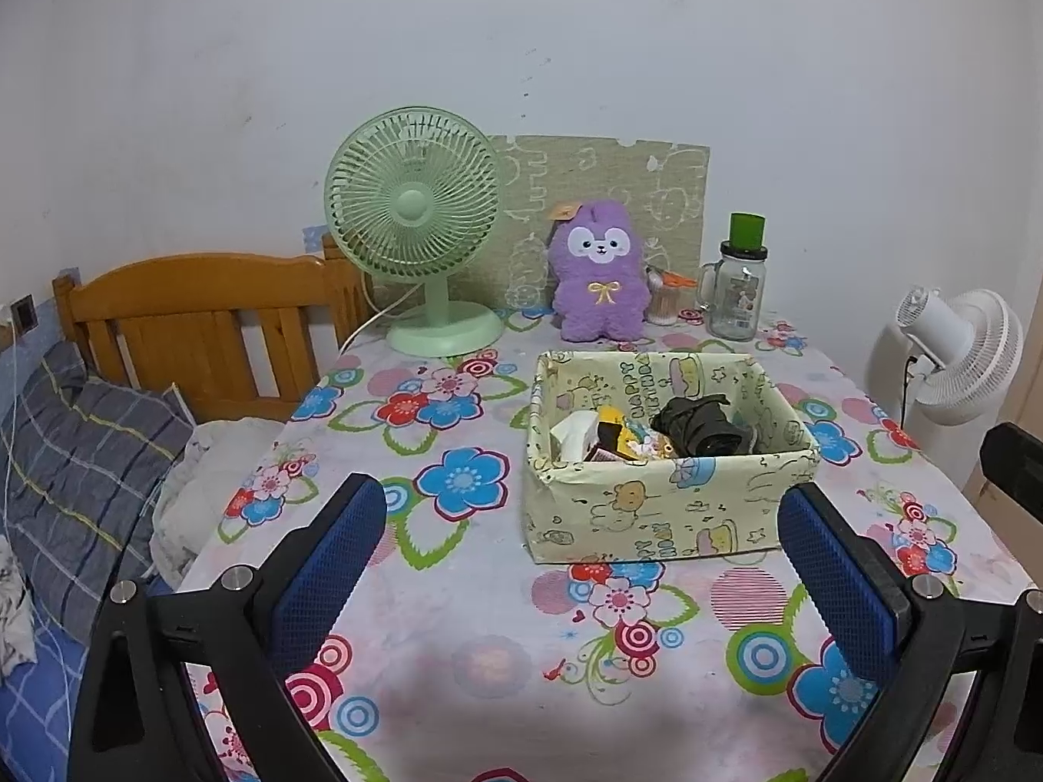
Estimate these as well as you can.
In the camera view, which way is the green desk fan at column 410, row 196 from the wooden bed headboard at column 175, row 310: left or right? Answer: Right.
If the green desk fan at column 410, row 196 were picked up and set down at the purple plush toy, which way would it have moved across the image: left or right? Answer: Right.
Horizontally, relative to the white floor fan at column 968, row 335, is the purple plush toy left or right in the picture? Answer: Left.
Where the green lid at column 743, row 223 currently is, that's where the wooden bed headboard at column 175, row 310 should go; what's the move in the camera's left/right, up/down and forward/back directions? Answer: 102.9 centimeters to the right, 10.4 centimeters up, 5.2 centimeters back.
